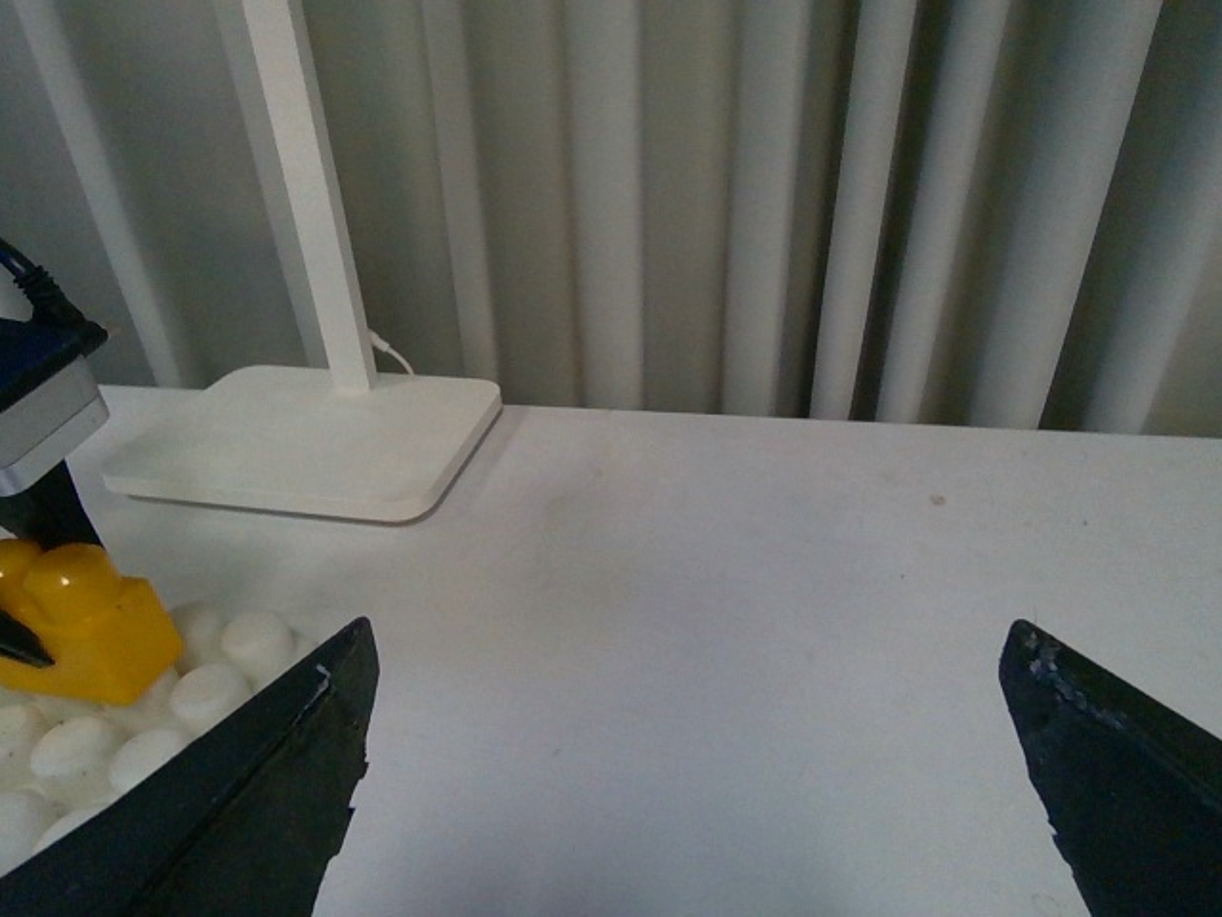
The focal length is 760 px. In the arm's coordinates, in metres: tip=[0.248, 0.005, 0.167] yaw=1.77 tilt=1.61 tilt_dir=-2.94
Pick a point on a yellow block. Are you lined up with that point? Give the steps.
Yellow block: pixel (104, 625)
Where the gripper would land if it went straight down: below the picture
Error right in the picture ≈ -0.179 m
Error up in the picture ≈ 0.118 m
Picture right, in the arm's axes = (cos(yaw), sin(yaw)) = (cos(1.77), sin(1.77)) = (-0.198, 0.980)
Picture up, in the arm's axes = (-sin(yaw), cos(yaw)) = (-0.980, -0.198)
Move = error right × picture right + error up × picture up = -0.179 × (-0.198, 0.980) + 0.118 × (-0.980, -0.198) = (-0.080, -0.199) m
New position = tip + move = (0.248, 0.005) + (-0.080, -0.199) = (0.168, -0.194) m
Length of the move = √((-0.080)² + (-0.199)²) = 0.214 m
Lined up (within 0.02 m)? 0.214 ≥ 0.02, so no
